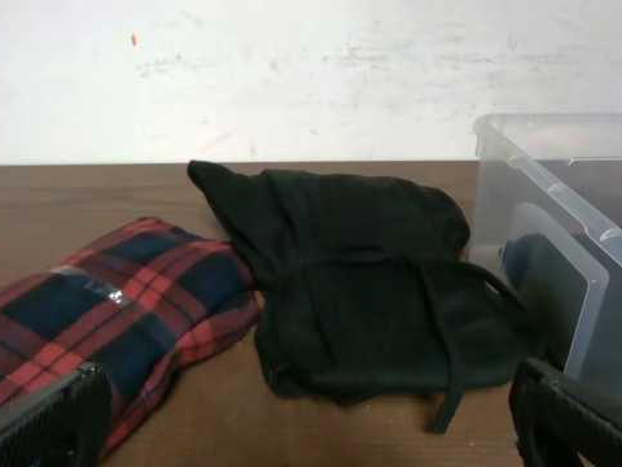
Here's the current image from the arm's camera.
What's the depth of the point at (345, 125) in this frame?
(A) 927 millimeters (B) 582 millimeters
(B)
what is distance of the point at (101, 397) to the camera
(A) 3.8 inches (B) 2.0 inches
(A)
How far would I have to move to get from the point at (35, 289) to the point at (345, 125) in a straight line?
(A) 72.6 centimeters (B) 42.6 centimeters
(B)
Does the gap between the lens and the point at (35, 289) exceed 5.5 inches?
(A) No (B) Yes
(B)
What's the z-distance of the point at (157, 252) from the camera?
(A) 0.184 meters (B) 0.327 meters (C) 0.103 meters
(B)
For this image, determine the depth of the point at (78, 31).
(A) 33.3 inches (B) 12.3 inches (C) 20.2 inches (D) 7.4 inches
(C)
